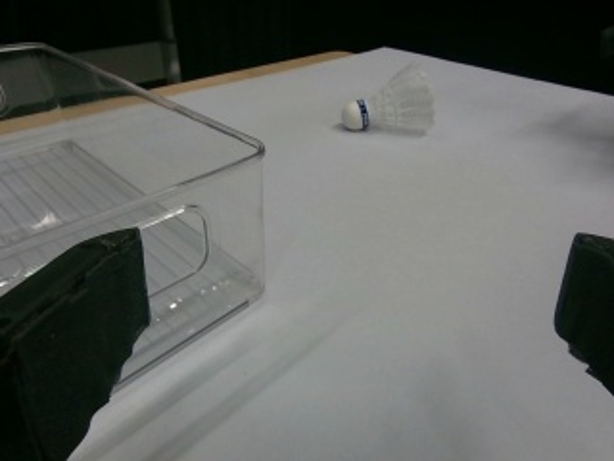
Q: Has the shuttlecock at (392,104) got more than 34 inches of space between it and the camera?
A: No.
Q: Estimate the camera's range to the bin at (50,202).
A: About 10.6 inches.
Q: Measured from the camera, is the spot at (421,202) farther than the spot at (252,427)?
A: Yes.
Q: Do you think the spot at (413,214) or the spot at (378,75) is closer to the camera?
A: The spot at (413,214).
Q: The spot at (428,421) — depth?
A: About 6.1 inches.
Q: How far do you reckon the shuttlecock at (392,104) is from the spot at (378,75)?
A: About 7.3 inches.
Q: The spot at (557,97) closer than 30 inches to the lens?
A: Yes.
